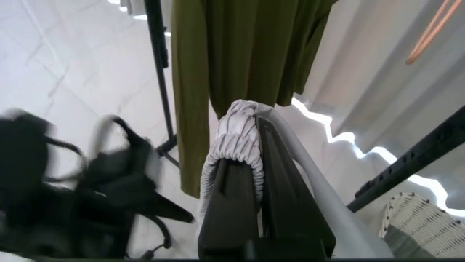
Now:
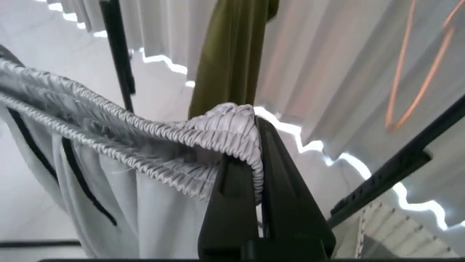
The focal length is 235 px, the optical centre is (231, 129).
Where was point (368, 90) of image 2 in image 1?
[410, 77]
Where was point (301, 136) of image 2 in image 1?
[331, 126]
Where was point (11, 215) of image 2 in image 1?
[56, 174]
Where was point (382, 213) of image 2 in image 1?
[413, 203]
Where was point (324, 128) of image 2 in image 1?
[356, 119]
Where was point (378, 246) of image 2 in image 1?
[406, 238]
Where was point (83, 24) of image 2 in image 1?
[125, 8]
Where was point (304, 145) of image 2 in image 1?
[333, 135]
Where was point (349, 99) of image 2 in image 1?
[387, 87]
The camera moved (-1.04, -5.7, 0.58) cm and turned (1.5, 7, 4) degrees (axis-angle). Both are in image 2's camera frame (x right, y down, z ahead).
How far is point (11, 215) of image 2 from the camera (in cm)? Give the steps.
Same point in image 1: (56, 174)
Lens distortion: too large to triangulate
Estimated depth ≈ 88.8 cm
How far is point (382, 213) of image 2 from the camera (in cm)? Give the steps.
Same point in image 1: (413, 203)
Lens distortion: too large to triangulate
Estimated depth ≈ 67.0 cm
